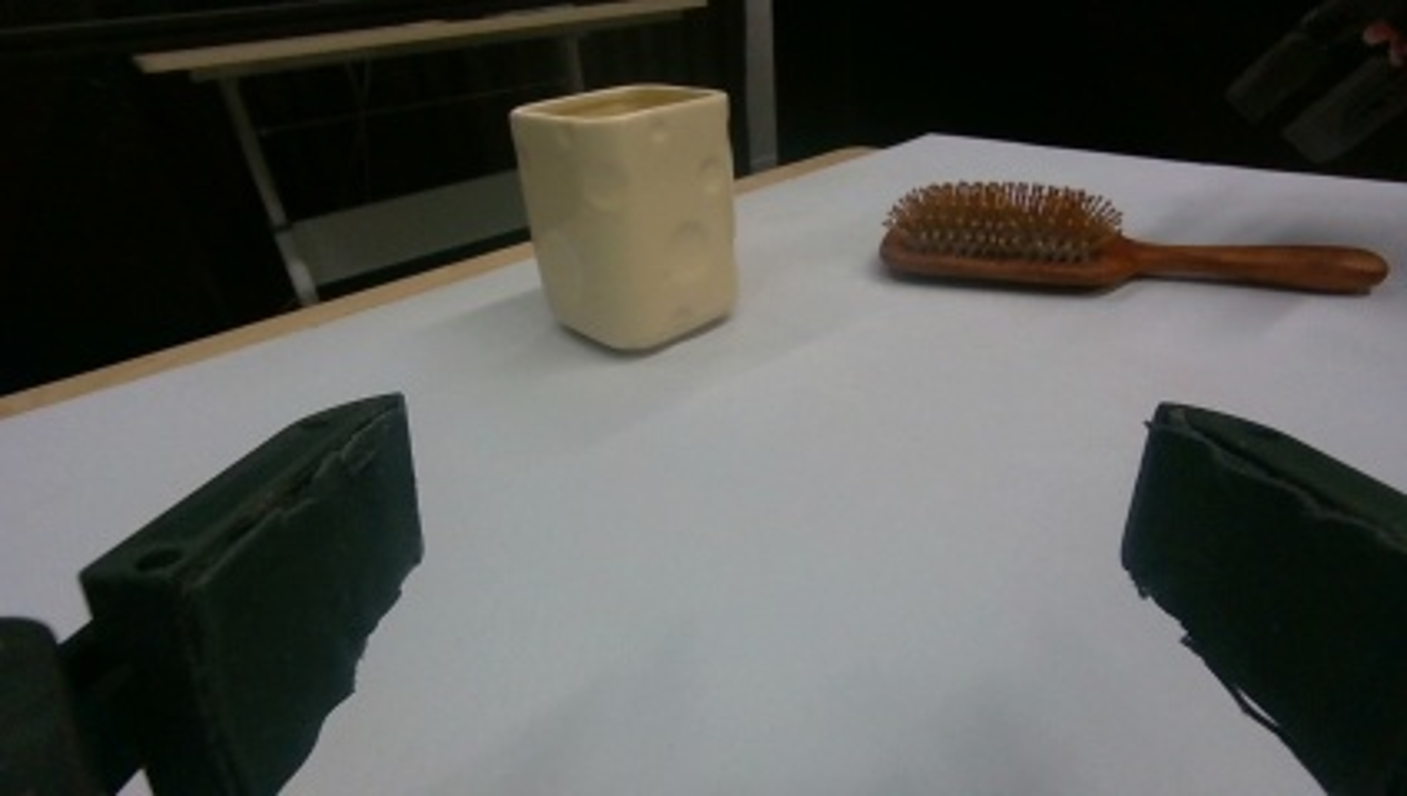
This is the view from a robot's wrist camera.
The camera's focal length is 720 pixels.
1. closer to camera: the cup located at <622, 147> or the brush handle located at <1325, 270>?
Looks like the cup.
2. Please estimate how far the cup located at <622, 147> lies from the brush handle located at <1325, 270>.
The distance is about 34.3 centimetres.
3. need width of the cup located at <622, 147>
Maybe 9.6 centimetres.
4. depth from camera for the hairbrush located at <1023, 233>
The hairbrush located at <1023, 233> sits about 37.0 centimetres away.
